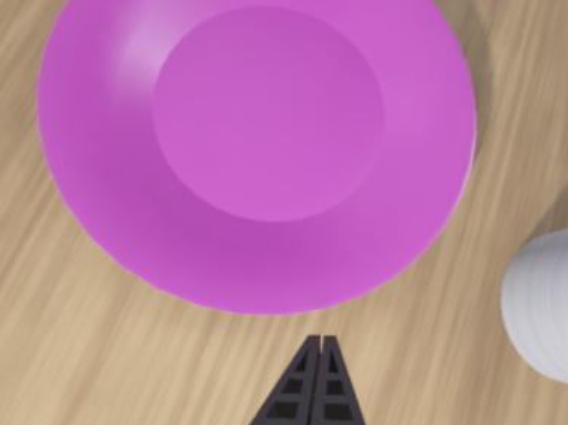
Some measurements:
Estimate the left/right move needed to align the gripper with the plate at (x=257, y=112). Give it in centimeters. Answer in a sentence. Centering the tool tip on the plate at (x=257, y=112) calls for a sideways translation of 5 centimeters to the left.
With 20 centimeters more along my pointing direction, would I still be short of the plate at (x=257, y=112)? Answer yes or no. No
